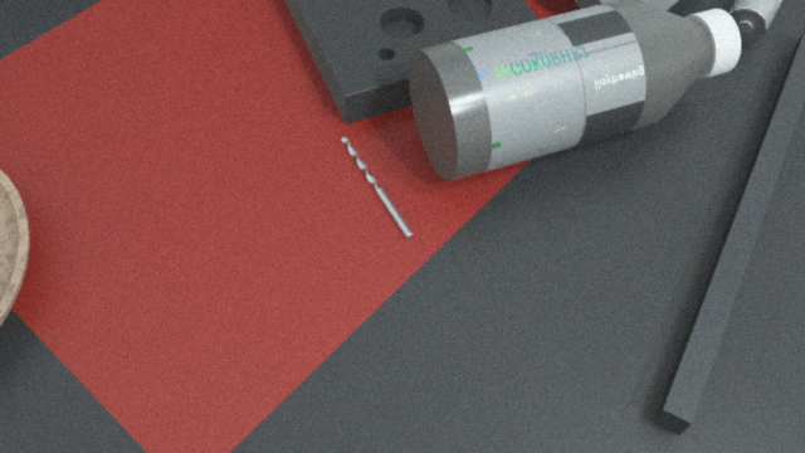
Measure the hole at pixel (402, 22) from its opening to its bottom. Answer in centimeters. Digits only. 0.9
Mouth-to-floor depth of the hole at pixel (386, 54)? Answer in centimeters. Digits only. 0.6
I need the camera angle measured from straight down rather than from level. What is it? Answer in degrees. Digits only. 34
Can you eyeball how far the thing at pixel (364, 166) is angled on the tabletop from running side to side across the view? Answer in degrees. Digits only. 61
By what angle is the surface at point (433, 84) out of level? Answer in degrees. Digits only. 90
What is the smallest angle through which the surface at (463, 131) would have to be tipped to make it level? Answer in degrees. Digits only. 58
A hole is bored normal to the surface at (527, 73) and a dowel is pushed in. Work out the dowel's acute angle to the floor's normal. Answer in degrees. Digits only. 26
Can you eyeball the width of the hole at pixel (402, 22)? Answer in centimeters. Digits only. 2.2
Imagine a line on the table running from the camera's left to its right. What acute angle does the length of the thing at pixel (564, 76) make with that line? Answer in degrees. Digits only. 20
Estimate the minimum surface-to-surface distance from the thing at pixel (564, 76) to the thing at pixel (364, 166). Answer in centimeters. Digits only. 2.5
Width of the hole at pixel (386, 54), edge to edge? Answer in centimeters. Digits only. 0.8
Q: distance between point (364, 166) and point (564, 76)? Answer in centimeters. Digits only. 9.7
